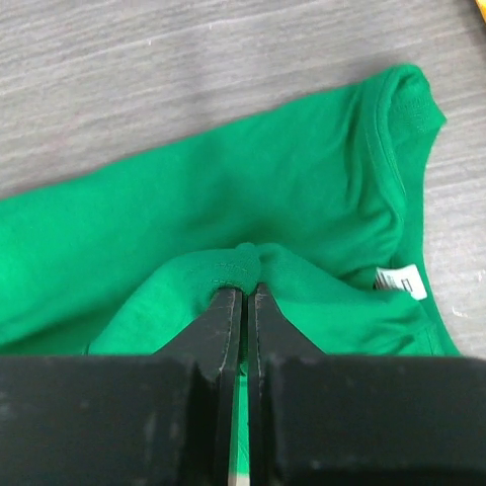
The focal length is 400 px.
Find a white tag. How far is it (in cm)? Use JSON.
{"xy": [403, 278], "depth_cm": 20.1}
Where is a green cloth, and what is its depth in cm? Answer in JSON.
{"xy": [297, 197], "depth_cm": 20.7}
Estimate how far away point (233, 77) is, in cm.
21.1
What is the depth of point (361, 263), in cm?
20.1
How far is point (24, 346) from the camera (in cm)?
24.7
